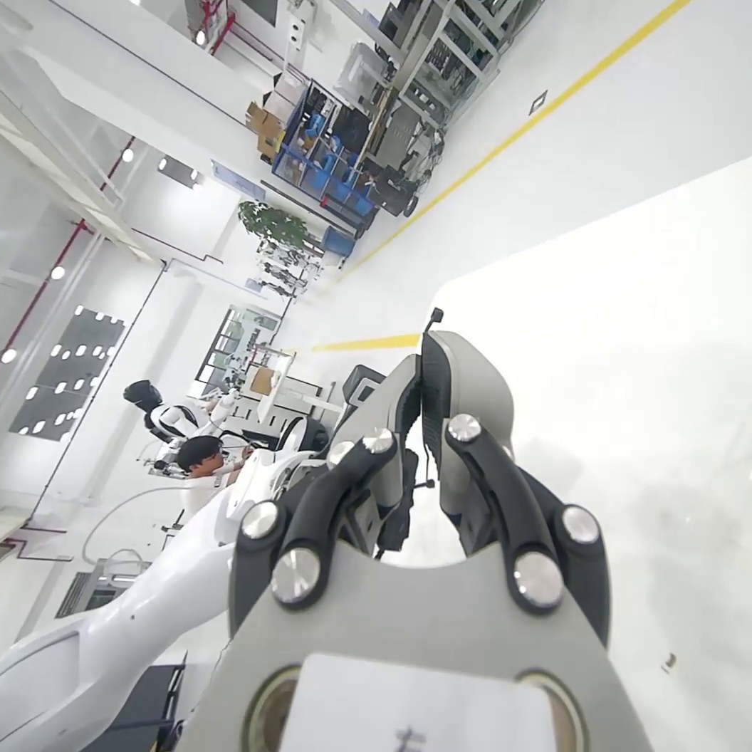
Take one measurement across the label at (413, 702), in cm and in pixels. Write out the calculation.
Physical span ≈ 3.5 cm
Edge pixels: (293, 702), (548, 702)
Apparent span = 548 - 293 = 255 px
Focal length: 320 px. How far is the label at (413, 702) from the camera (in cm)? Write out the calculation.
Depth = focal length * physical span / apparent span = 320 * 3.5 / 255 = 4.4 cm
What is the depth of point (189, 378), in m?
5.570
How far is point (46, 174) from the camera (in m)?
4.199
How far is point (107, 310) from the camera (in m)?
5.361
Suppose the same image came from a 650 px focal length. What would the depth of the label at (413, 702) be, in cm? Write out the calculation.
Depth = focal length * physical span / apparent span = 650 * 3.5 / 255 = 8.9 cm
